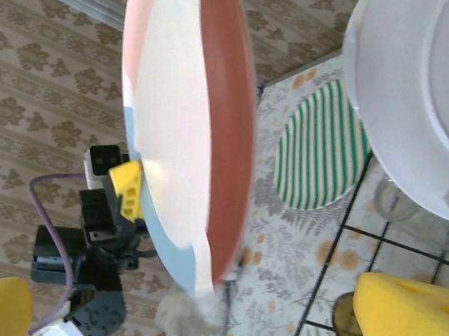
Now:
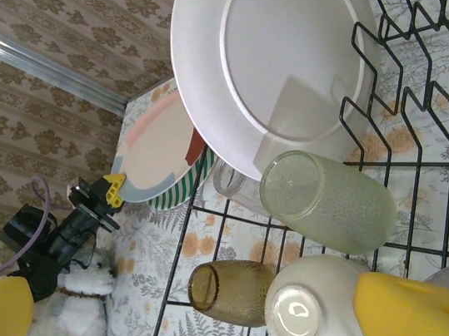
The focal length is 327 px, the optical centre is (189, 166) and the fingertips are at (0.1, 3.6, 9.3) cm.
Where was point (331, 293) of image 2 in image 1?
out of view
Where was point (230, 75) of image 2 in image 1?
[431, 93]
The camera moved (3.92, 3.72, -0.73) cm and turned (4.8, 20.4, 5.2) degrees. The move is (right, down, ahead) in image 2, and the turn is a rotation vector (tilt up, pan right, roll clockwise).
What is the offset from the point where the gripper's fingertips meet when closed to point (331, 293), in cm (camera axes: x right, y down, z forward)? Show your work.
Match in image 1: out of view, so can't triangulate
Estimated depth ≈ 26.3 cm
Right of the camera ≈ 11.6 cm
Down from the camera ≈ 10.3 cm
From the fingertips = (right, down, depth) - fingertips = (11.6, 10.3, 26.3) - (0.1, 3.6, 9.3) = (11.5, 6.7, 17.0) cm
Is that point where the fingertips would close? no
